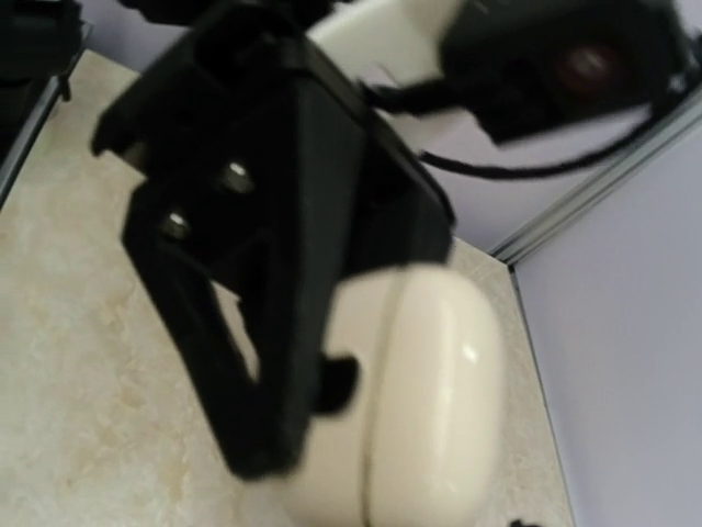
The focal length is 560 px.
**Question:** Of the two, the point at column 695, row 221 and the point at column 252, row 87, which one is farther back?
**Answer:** the point at column 695, row 221

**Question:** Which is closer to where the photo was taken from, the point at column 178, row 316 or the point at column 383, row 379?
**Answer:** the point at column 383, row 379

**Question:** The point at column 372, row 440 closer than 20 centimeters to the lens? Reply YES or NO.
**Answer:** YES

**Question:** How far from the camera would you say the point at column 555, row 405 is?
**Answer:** around 78.3 centimeters

